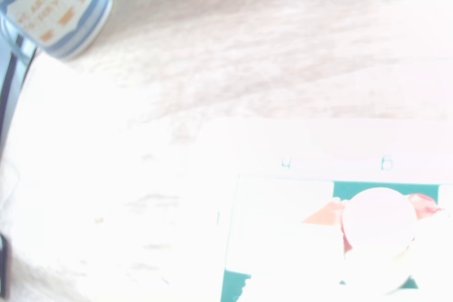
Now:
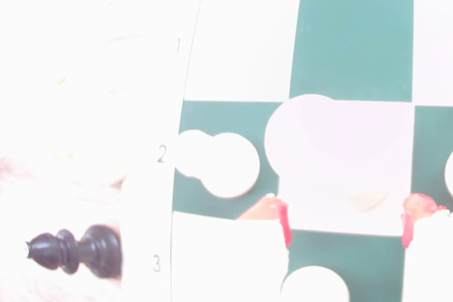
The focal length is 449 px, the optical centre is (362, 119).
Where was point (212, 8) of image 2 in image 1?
[250, 186]
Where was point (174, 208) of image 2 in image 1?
out of view
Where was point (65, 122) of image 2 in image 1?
[105, 261]
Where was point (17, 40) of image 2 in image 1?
[49, 161]
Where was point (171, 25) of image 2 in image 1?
[210, 196]
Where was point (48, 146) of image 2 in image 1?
[88, 277]
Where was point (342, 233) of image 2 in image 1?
out of view
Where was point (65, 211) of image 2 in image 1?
out of view
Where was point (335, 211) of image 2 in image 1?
out of view
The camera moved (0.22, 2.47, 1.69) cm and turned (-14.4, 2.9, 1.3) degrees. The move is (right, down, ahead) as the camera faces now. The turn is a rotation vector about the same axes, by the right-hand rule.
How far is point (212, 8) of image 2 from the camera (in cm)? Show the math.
Same point in image 1: (250, 186)
Lens distortion: too large to triangulate
Estimated depth ≈ 14.5 cm
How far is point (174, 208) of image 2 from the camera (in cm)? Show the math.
Same point in image 1: out of view, so can't triangulate
Estimated depth ≈ 13.0 cm
